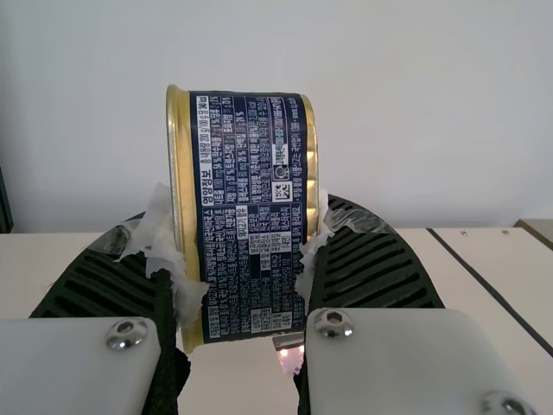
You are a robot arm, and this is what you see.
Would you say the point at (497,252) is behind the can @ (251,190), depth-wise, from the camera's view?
yes

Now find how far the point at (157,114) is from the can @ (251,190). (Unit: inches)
16.5

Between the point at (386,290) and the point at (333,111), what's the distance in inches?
19.0

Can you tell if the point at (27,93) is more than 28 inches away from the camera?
no

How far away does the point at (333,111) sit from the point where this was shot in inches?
21.0

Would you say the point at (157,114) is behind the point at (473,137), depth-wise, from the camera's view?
no

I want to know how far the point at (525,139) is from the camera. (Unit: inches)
25.5

